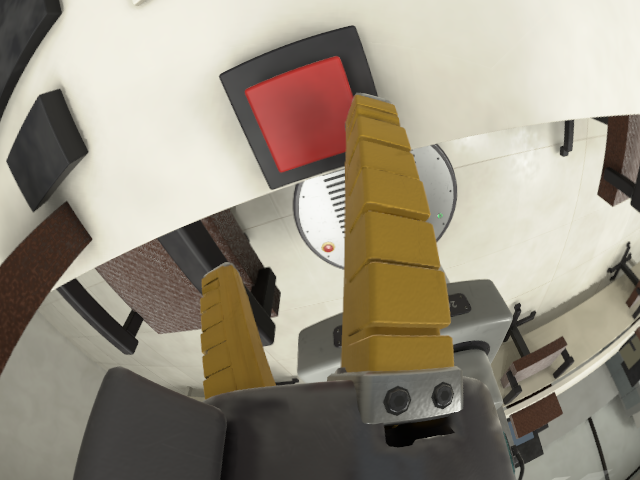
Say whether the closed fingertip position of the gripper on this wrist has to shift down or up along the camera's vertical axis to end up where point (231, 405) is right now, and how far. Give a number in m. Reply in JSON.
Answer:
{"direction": "down", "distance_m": 0.030}

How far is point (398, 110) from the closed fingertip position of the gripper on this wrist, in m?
0.109

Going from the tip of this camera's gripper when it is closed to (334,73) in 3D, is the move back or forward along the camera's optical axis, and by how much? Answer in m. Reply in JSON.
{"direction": "back", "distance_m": 0.038}

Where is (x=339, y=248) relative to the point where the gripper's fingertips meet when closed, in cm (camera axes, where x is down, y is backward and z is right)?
(2.9, -75.8, 6.3)

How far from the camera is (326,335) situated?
12.82 inches

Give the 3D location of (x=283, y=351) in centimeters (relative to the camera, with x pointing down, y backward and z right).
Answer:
(84.7, -179.5, -27.7)

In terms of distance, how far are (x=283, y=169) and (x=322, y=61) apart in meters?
0.061

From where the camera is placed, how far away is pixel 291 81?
0.105 m

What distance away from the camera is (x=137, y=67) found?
0.129 metres

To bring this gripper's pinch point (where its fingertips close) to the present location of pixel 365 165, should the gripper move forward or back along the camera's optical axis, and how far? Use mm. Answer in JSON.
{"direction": "back", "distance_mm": 80}

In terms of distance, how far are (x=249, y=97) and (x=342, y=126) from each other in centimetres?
4.9

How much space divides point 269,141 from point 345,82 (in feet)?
0.160

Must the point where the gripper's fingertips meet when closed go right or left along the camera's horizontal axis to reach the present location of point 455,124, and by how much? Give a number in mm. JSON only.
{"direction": "right", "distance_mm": 100}

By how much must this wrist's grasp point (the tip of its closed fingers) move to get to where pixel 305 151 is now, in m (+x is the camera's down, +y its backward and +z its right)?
(-0.047, 0.014, -0.013)

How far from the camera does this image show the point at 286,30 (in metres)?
0.127

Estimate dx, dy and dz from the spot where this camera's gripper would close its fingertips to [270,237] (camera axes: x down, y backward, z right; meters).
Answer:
(-0.012, -1.028, -0.236)

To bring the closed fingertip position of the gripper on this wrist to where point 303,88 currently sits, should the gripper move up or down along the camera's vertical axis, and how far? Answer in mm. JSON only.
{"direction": "up", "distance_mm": 74}

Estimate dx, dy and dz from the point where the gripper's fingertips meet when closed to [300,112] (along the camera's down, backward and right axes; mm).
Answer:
(-64, 26, -15)

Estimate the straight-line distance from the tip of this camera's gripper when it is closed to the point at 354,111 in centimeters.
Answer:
7.6

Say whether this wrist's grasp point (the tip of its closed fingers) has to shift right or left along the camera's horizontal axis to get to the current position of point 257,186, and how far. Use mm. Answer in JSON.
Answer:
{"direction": "left", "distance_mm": 56}
